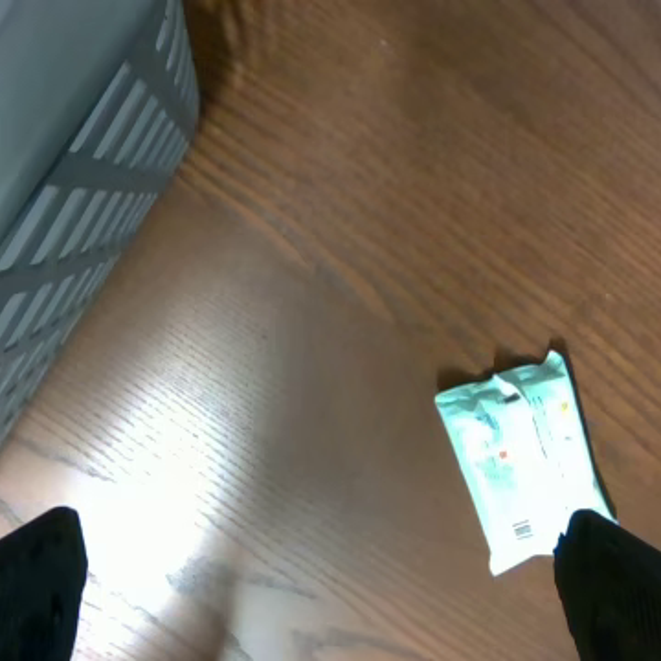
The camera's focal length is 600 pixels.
**Left or right: where is the grey basket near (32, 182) relative to the jaws?**
left

**Give the along-axis distance from the fingertip plane to the grey basket. Measure in cm.**
4.8

